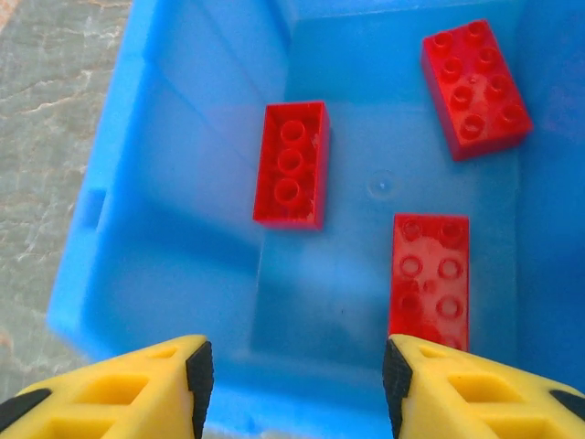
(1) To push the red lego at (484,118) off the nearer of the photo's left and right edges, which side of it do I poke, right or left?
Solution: left
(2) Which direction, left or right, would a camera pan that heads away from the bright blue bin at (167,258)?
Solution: right
